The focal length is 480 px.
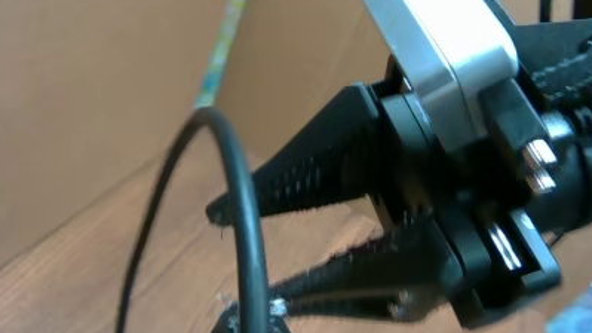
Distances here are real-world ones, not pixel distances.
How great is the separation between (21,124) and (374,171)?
19.17 inches

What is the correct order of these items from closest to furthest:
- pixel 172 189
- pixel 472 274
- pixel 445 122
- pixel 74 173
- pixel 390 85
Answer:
pixel 445 122, pixel 472 274, pixel 390 85, pixel 74 173, pixel 172 189

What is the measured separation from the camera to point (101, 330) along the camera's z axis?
0.62m

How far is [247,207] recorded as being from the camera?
9.6 cm

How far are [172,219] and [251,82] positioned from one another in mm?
339

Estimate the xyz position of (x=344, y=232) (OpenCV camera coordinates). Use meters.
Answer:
(0.094, 0.131, 0.967)

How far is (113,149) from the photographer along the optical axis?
0.77m

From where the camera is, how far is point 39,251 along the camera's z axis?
2.215 feet

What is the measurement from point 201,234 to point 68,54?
0.38 meters

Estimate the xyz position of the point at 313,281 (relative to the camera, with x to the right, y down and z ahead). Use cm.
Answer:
(0.6, 4.0, 17.0)

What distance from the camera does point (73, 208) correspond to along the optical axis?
2.421ft

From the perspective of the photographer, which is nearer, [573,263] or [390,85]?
[390,85]

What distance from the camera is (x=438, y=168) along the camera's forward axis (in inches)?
6.82

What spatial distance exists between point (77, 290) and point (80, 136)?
21.7 centimetres

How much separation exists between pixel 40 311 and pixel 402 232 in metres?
0.60

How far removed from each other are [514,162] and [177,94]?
2.663 ft

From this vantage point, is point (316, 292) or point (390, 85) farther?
point (390, 85)

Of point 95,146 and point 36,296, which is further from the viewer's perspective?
point 95,146

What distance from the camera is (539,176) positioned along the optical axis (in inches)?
5.16

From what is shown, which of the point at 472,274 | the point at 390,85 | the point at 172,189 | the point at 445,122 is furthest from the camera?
the point at 172,189

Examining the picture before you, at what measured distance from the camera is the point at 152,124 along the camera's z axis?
85.0 cm

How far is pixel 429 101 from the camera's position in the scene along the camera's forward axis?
126 millimetres

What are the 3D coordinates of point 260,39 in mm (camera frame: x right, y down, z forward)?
(-72, -251, 950)
